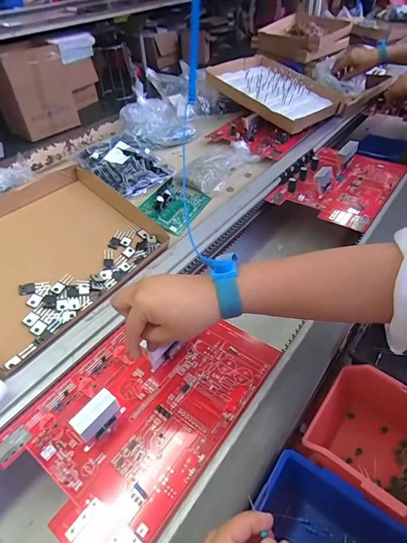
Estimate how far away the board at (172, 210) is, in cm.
66.0
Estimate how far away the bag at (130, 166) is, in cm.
74.1
